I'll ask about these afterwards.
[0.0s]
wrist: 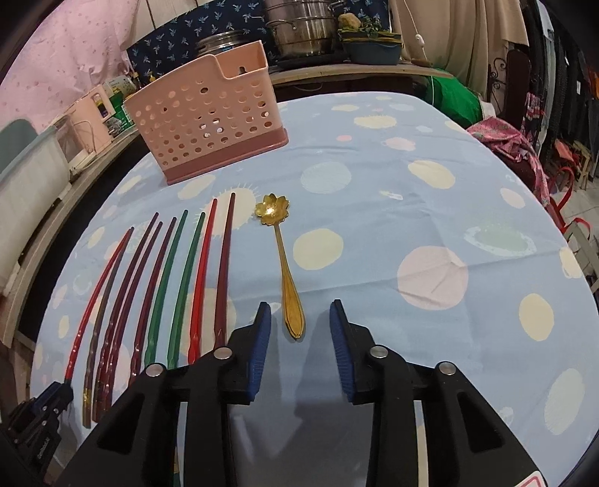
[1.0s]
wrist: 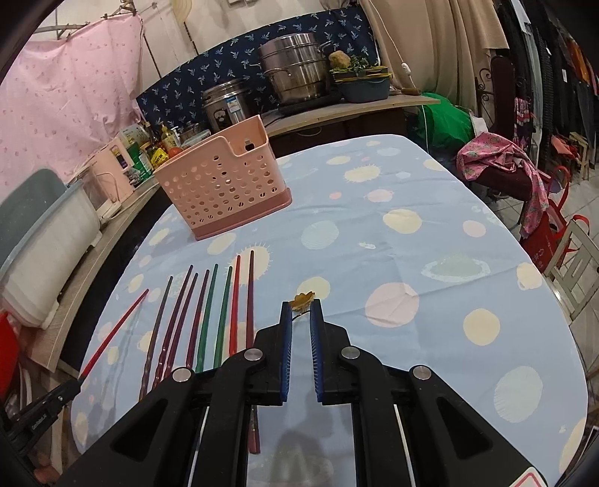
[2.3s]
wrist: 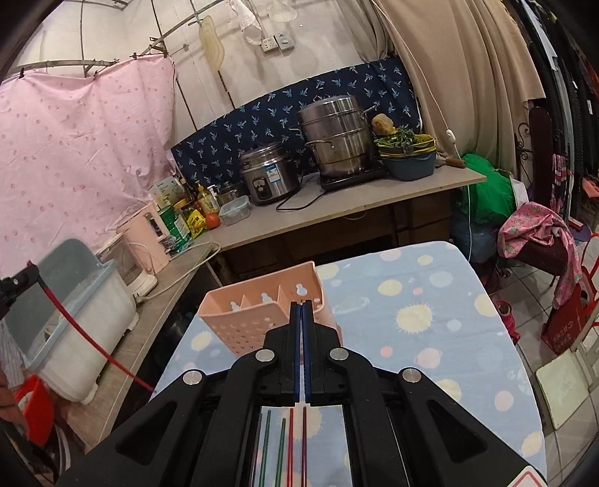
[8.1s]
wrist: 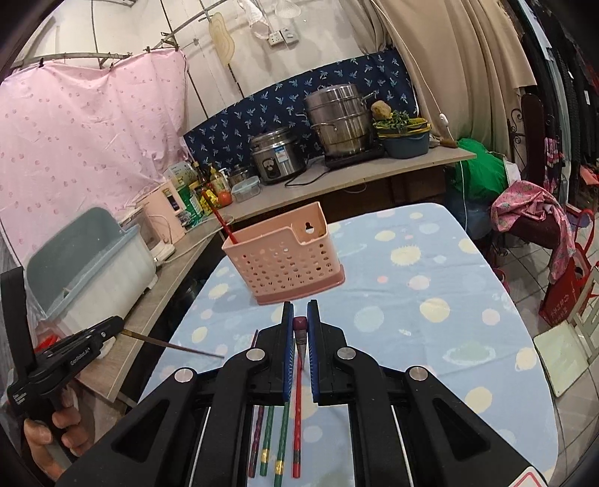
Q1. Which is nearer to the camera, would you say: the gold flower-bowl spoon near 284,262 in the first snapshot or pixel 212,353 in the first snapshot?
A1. pixel 212,353 in the first snapshot

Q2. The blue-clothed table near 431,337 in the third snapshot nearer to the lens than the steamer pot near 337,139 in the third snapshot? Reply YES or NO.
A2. YES

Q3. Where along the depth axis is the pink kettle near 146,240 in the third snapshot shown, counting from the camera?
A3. 744 mm

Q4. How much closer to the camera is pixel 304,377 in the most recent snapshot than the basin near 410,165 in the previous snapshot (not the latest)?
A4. 432 mm

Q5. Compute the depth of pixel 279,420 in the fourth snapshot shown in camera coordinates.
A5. 247 mm

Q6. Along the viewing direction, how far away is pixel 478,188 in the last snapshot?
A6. 786 mm

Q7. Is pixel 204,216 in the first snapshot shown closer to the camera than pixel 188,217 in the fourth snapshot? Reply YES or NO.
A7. YES

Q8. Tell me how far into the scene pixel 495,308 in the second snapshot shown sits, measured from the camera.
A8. 145 mm

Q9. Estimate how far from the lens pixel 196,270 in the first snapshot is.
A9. 171 mm

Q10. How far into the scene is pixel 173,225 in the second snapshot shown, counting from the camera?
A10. 486 mm

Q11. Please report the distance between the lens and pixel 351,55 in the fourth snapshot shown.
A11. 1021 mm

